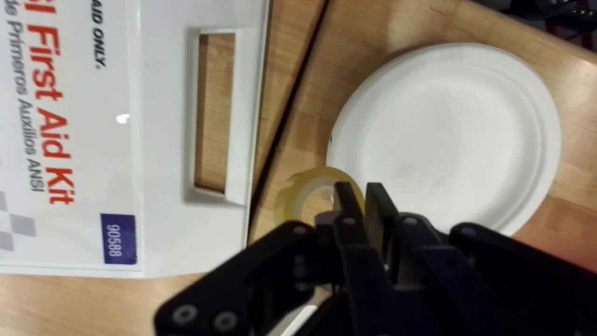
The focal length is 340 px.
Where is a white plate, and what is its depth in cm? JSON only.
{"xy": [442, 135], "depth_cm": 23.2}
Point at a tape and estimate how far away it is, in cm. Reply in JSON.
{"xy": [298, 184], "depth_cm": 17.7}
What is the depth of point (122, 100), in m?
0.191
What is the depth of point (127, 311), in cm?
27.6
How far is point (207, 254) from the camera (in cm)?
24.2
